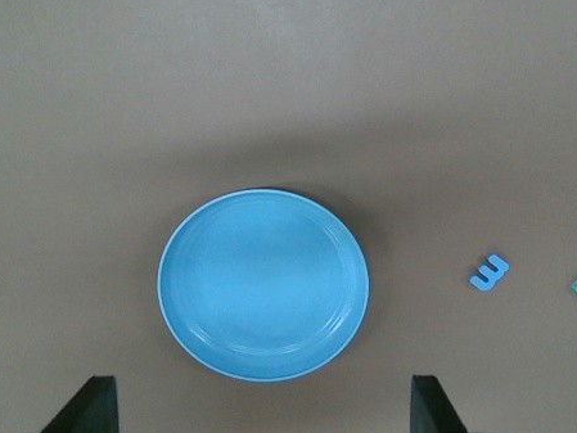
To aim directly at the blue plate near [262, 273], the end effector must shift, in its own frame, down.
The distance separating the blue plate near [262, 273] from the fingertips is 12.6 inches.
